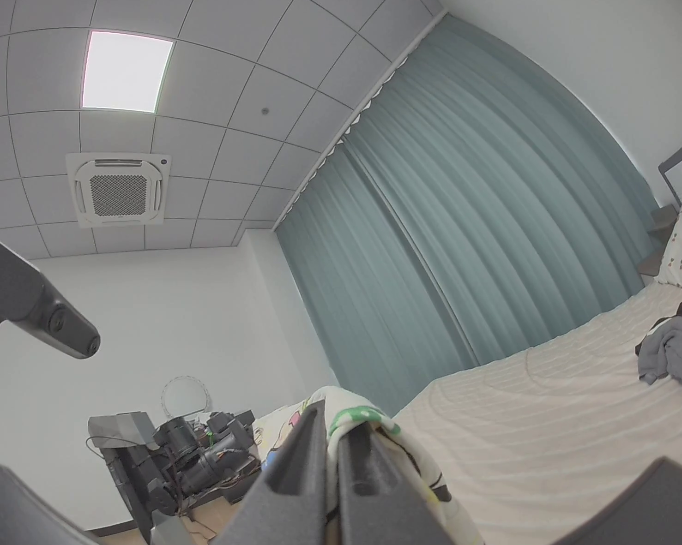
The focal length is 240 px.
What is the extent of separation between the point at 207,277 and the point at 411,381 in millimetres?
2704

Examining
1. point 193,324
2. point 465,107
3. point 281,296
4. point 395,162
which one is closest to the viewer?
point 465,107

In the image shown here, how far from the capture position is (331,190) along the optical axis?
2.600 meters

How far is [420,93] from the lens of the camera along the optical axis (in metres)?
1.775

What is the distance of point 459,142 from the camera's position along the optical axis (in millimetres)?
1635

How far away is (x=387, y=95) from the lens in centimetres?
199.6

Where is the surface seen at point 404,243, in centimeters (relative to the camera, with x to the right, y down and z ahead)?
(55.3, -25.3, 205.5)

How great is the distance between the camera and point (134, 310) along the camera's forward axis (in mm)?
2071

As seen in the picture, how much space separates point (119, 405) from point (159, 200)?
2106 millimetres

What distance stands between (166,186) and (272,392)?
99.74 inches

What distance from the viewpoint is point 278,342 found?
275.3 cm

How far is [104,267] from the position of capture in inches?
80.73

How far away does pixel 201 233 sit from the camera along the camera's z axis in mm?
2809

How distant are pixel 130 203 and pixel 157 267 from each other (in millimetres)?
931

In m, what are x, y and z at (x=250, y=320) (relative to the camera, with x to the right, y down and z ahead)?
(-1.156, 0.612, 2.878)

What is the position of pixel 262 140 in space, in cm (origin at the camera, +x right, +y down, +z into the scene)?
(-74.2, -129.5, 207.8)

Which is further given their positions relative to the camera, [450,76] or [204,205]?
[204,205]

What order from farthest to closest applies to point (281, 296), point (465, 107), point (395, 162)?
point (281, 296)
point (395, 162)
point (465, 107)

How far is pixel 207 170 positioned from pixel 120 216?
42.42 inches

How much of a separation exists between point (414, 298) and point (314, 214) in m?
1.560

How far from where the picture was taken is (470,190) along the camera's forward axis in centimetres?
162.9

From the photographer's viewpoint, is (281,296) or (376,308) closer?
(376,308)
